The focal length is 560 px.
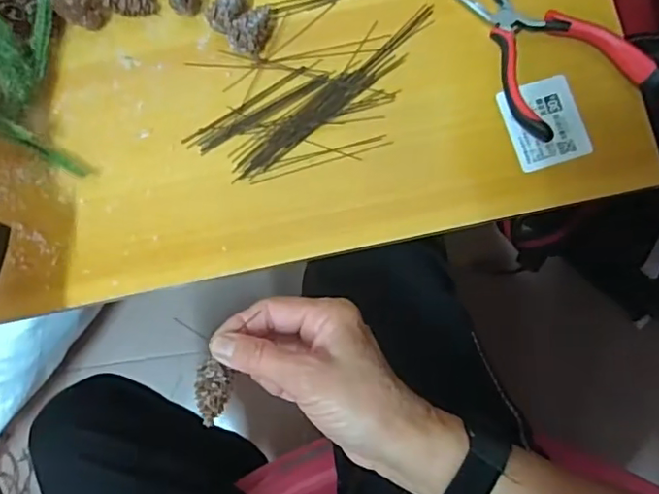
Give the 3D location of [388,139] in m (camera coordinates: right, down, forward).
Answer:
(0.040, -0.075, 0.394)

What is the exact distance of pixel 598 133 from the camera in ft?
1.289

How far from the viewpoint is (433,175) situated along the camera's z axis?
389 millimetres

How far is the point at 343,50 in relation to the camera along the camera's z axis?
405 mm

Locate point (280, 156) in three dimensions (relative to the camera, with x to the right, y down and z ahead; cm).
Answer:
(-3.4, -6.3, 39.3)

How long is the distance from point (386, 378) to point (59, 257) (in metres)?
0.243

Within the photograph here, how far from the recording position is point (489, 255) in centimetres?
88.1

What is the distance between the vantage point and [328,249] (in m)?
0.377

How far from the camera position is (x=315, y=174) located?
15.31 inches

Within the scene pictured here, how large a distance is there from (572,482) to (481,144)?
0.219 meters

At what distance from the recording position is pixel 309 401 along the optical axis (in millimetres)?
293

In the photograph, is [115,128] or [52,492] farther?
[52,492]

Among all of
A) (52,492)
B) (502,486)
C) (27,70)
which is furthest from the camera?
(52,492)

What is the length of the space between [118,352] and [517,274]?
2.063ft

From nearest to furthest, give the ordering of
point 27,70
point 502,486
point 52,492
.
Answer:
1. point 502,486
2. point 27,70
3. point 52,492

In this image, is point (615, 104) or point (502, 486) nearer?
point (502, 486)

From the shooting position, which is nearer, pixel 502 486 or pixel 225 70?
pixel 502 486

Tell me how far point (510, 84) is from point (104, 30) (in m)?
0.291

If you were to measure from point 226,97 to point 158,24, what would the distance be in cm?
7.6

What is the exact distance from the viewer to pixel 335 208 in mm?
382

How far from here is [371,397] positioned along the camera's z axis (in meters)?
0.289

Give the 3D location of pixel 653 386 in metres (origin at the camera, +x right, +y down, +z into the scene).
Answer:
(0.483, 0.209, 0.859)

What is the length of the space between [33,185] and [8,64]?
0.268 ft
